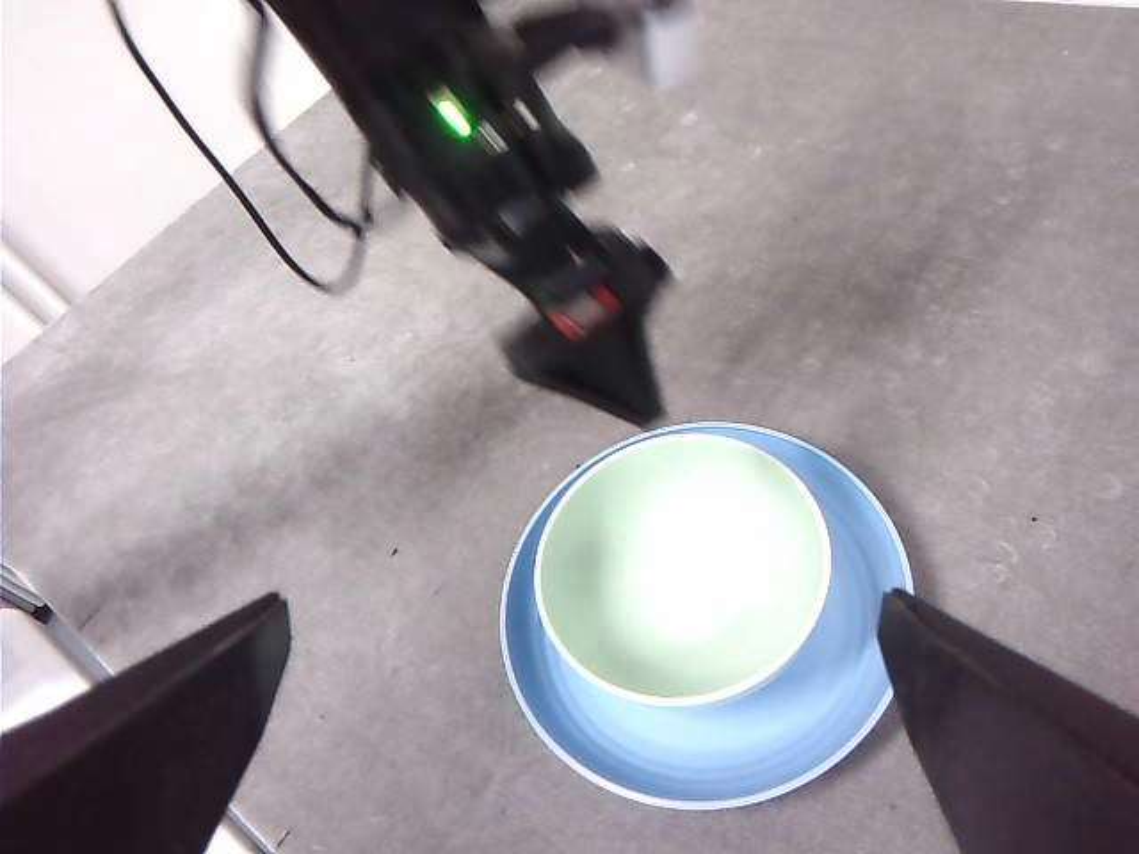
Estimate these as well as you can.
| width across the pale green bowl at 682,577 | 0.14 metres |
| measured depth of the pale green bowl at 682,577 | 0.42 metres |
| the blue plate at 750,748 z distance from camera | 0.36 metres |
